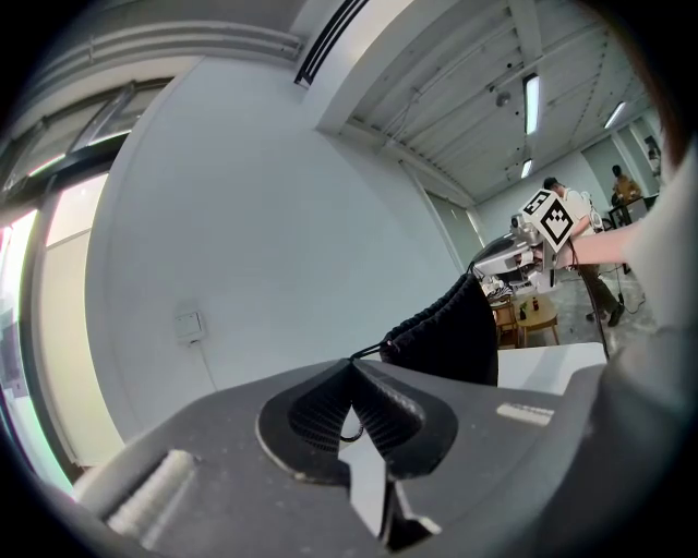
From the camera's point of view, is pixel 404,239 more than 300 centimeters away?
No.
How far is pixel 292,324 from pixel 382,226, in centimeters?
Estimated: 77.1 centimeters.
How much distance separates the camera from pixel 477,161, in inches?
Close to 87.4 inches.
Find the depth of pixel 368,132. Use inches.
Around 46.6 inches.
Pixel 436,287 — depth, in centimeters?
Pixel 436,287 sits about 113.3 centimeters away.
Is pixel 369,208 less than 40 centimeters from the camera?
No.
